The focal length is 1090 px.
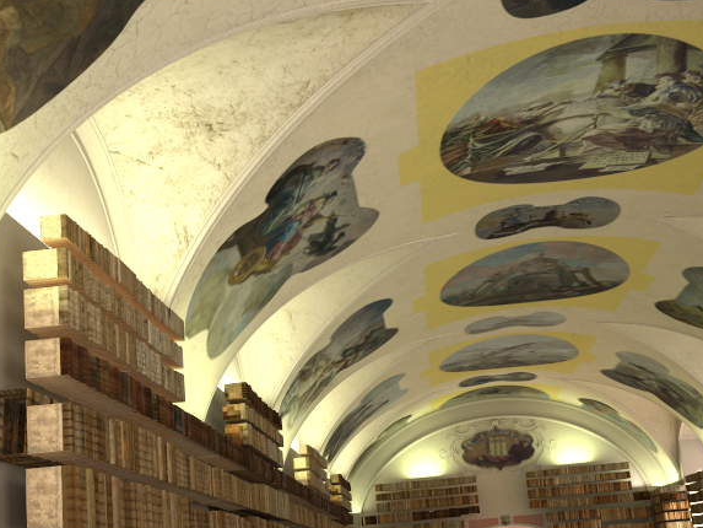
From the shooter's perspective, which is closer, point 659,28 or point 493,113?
point 659,28

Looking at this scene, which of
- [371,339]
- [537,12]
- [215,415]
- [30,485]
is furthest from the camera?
[371,339]

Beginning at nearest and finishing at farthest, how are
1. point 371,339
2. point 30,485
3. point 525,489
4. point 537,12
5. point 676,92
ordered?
point 30,485 → point 537,12 → point 676,92 → point 371,339 → point 525,489

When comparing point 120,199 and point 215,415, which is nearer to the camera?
point 120,199

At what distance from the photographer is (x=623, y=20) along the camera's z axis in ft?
39.2

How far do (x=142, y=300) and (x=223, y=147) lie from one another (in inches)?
85.4

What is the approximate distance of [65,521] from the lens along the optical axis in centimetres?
774

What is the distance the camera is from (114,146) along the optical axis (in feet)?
37.7

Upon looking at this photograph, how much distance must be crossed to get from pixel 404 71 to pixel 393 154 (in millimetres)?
2151

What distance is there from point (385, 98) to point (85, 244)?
15.4 ft

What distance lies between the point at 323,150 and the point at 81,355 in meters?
5.11

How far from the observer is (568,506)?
35225mm

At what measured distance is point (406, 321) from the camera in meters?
22.9

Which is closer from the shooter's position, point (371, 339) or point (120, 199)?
point (120, 199)

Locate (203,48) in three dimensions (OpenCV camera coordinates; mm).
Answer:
(-1246, -1800, 9308)

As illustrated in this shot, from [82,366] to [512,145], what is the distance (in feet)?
27.0

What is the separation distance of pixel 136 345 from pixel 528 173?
7964 mm

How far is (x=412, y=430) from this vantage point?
37.1 meters

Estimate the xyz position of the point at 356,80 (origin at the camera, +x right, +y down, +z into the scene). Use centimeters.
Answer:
(5, -192, 1161)

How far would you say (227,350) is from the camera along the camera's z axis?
1541 centimetres

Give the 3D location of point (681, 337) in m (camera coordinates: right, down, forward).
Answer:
(7.90, 1.75, 25.91)

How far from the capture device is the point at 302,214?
14.1 meters

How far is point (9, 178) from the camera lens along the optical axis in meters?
8.00
